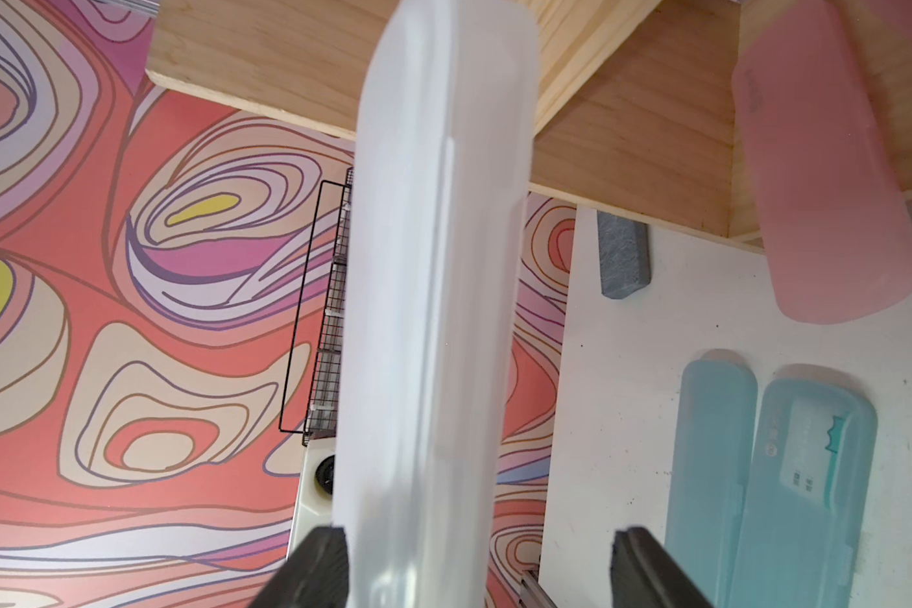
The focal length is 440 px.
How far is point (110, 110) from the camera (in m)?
0.615
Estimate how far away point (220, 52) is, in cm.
25.7
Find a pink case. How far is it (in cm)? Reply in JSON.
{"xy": [833, 219], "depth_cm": 27.1}
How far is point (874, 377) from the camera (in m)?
0.310
